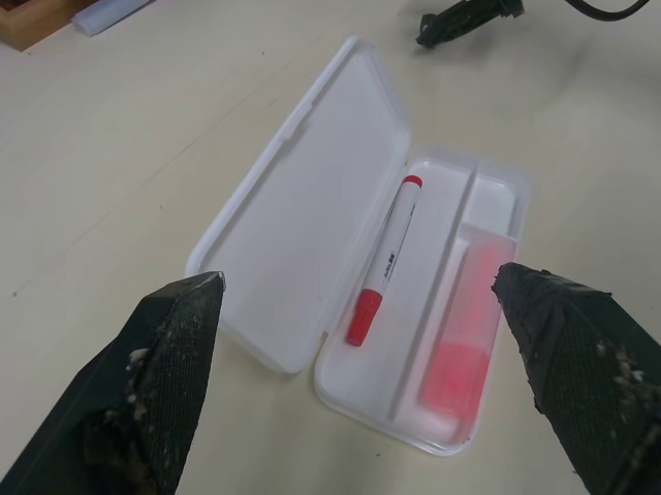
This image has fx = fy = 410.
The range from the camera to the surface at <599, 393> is 6.5 cm.
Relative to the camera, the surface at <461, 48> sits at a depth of 38.0 cm.
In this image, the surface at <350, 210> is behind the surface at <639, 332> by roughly 18.8 cm.
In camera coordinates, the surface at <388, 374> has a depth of 22.6 cm.
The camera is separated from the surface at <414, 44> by 38.7 cm.
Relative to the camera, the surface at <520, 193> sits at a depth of 28.9 cm.
